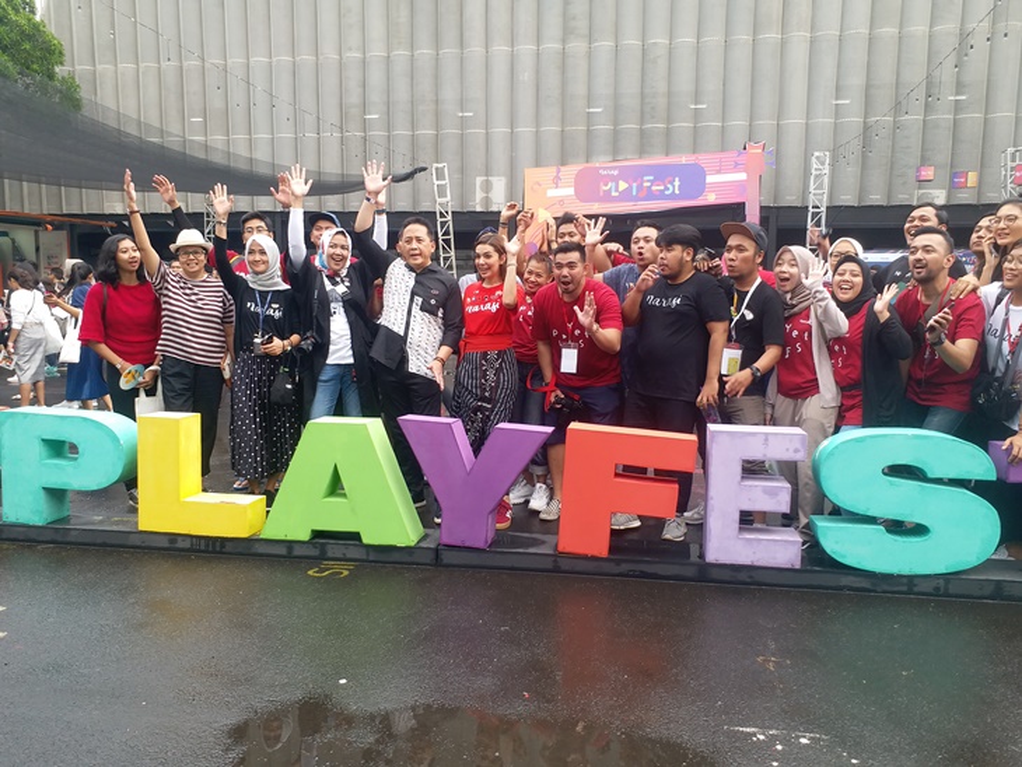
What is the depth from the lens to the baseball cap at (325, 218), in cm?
500.0
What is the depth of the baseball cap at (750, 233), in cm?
434.0
